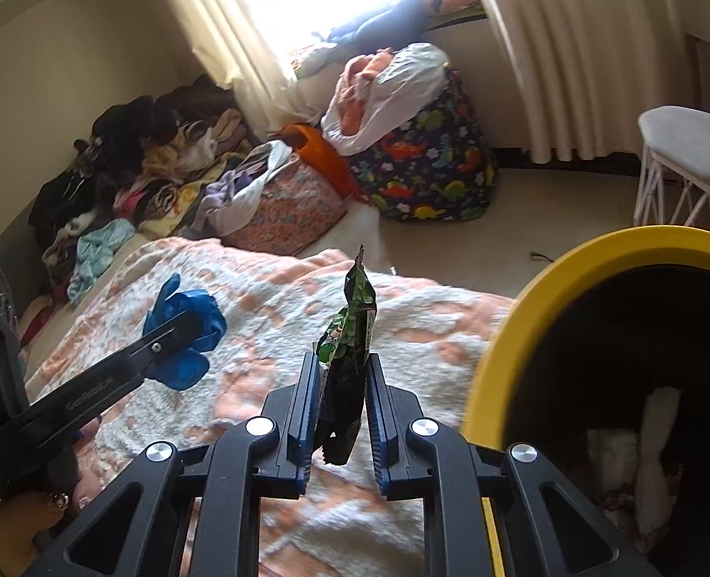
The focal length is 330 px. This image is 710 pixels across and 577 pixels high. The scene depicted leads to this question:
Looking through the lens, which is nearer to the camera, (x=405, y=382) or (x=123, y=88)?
(x=405, y=382)

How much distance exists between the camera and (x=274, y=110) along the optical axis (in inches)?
57.60

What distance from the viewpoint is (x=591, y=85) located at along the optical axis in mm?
681

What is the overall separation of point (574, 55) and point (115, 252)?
1.840 m

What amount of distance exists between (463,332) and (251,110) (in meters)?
1.748

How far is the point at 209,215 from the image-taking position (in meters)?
1.277

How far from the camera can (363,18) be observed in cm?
105.0

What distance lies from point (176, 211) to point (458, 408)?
1.653 metres

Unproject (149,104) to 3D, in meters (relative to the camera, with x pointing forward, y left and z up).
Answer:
(1.225, 1.030, 0.933)

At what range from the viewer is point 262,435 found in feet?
0.239

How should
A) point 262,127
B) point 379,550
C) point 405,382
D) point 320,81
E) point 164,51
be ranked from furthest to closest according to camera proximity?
point 164,51, point 262,127, point 320,81, point 405,382, point 379,550

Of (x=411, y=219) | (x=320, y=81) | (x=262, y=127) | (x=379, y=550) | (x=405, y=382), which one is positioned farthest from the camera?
(x=262, y=127)

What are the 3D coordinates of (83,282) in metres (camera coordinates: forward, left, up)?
(0.957, 1.057, 0.019)

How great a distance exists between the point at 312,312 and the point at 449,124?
2.853 ft

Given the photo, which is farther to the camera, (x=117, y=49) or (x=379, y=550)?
(x=117, y=49)

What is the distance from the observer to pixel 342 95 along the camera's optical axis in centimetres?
97.5

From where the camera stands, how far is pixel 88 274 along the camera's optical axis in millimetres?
971

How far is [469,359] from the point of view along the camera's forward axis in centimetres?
20.8

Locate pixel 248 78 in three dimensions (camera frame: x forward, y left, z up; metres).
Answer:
(1.362, 0.533, 1.072)

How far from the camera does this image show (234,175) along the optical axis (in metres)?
1.355

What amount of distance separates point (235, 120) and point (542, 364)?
1853mm

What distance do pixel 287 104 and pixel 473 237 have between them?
3.712 ft

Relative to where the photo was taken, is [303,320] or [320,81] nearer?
[303,320]
